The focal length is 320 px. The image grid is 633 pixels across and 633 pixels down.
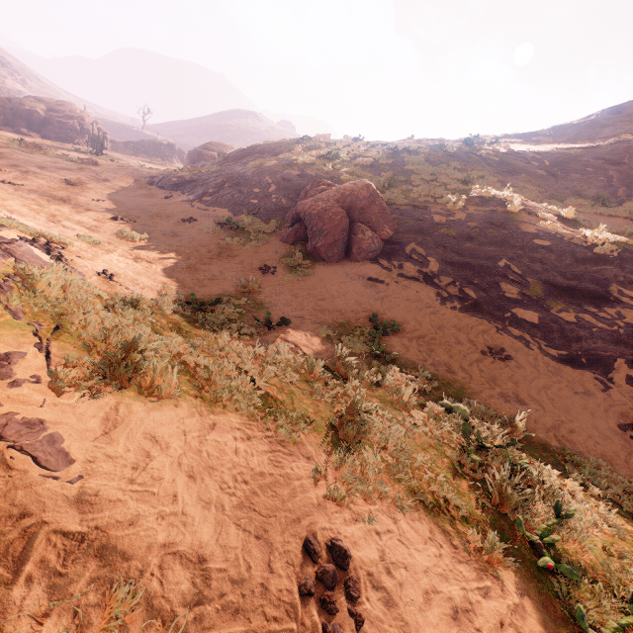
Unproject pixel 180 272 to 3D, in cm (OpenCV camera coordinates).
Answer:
(-370, -120, 862)

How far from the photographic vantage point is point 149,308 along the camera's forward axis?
18.6 ft

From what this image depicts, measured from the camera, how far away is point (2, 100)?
41.1 m

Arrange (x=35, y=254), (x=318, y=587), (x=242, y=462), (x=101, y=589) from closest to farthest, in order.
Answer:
(x=101, y=589), (x=318, y=587), (x=242, y=462), (x=35, y=254)

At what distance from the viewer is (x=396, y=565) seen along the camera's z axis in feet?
9.37

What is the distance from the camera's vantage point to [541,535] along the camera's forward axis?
3457 millimetres

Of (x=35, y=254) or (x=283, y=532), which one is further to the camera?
(x=35, y=254)

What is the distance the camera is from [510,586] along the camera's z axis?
304 cm

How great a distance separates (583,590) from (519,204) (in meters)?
12.9

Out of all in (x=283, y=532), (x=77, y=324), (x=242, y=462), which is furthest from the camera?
(x=77, y=324)

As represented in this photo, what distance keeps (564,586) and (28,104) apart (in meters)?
61.6

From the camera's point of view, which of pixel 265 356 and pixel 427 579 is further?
pixel 265 356

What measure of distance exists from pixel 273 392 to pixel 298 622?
2.78 m

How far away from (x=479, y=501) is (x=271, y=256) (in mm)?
9312

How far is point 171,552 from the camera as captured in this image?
2268mm

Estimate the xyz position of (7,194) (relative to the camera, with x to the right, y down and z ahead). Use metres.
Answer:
(-11.31, -4.47, 11.58)

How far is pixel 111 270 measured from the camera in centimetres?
685

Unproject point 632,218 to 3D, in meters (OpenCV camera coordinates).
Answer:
(14.34, -4.46, 14.36)

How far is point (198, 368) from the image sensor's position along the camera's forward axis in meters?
4.34

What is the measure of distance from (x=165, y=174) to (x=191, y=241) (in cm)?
1410

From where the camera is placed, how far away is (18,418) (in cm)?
253

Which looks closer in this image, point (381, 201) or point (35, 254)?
point (35, 254)

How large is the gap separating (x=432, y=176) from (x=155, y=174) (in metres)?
19.2
